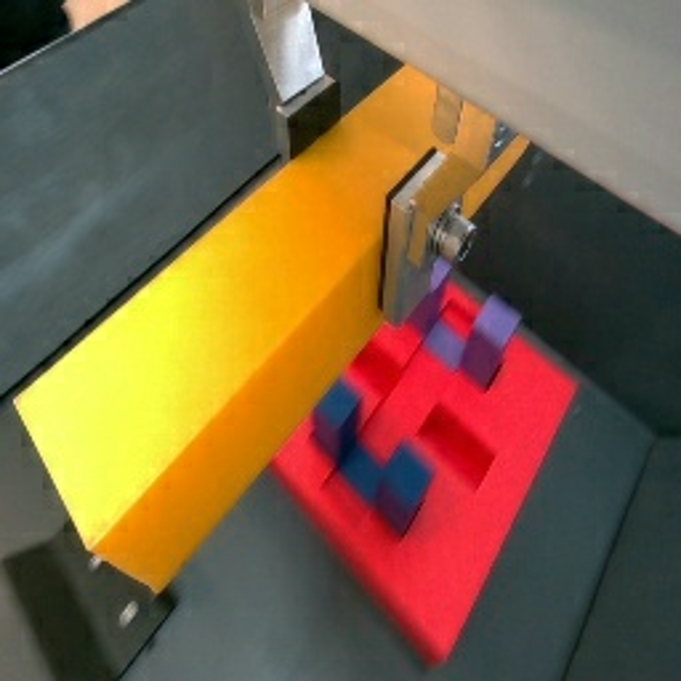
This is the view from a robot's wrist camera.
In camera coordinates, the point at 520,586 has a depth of 14.6in.
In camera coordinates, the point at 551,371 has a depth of 15.8in.
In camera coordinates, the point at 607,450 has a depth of 16.7in.
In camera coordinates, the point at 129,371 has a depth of 4.1in.
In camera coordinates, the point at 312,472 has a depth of 14.2in.
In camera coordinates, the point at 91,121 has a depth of 18.8in.
